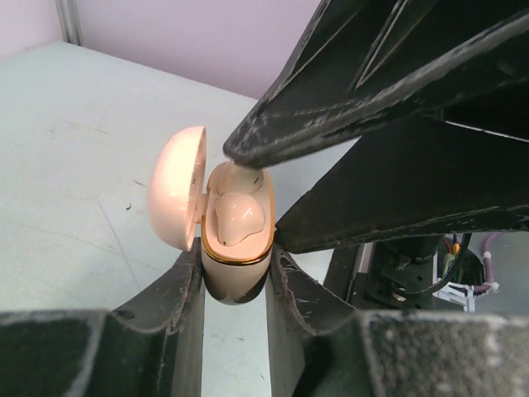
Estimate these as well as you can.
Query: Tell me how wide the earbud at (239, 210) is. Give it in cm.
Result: approx. 1.5 centimetres
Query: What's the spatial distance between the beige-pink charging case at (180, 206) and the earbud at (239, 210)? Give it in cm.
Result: approx. 2.0 centimetres
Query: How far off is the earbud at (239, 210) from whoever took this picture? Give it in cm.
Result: approx. 10.9 centimetres
